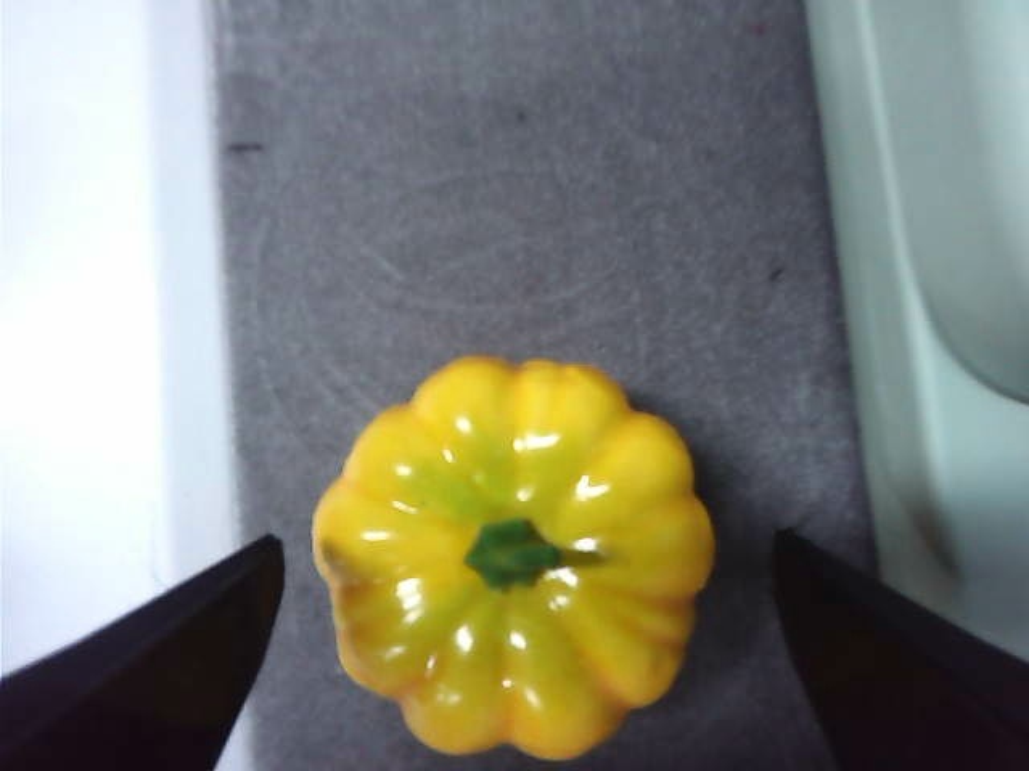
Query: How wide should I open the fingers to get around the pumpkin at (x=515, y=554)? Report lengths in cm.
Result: Probably around 7.6 cm.
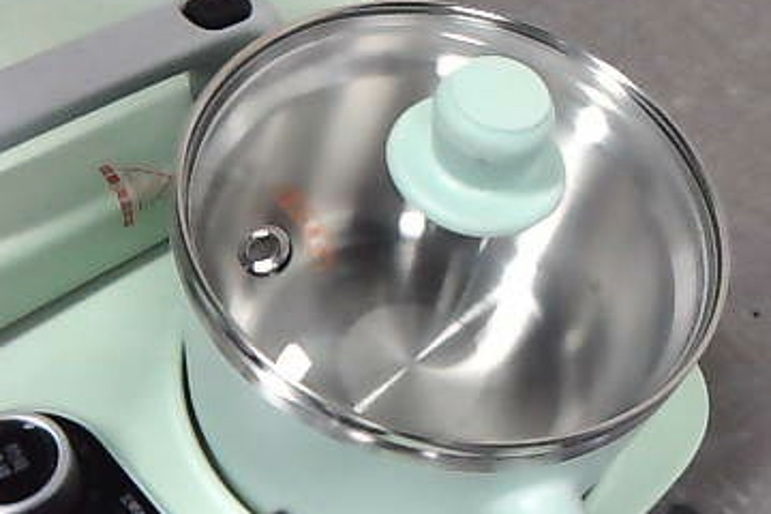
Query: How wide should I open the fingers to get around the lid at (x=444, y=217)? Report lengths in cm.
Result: Probably around 15.5 cm.
